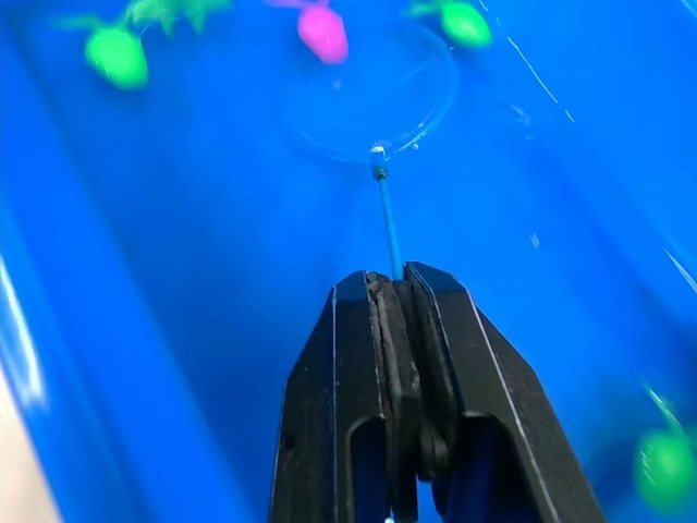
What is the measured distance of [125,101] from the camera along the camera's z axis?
139 mm

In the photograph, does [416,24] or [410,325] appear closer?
[410,325]

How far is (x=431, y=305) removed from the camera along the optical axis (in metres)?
0.070

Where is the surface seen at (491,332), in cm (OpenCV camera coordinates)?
(2.3, 1.2, 6.7)

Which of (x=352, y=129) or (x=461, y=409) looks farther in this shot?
(x=352, y=129)

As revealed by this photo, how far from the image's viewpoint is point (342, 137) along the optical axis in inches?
6.04

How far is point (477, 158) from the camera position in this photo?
0.549 ft

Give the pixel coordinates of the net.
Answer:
(376,94)

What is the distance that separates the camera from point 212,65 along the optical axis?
152 mm

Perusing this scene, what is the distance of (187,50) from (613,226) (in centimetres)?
17.7

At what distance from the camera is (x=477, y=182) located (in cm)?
16.2

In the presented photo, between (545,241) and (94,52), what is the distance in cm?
17.3

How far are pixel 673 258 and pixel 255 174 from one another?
6.50 inches

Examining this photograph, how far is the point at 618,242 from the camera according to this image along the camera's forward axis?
0.553ft

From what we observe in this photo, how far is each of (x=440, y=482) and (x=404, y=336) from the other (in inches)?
0.85

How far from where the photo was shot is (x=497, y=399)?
5.8 centimetres

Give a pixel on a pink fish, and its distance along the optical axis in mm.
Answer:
(322, 33), 162 mm

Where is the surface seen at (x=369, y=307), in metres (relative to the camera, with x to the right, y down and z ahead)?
(0.004, 0.008, 0.072)
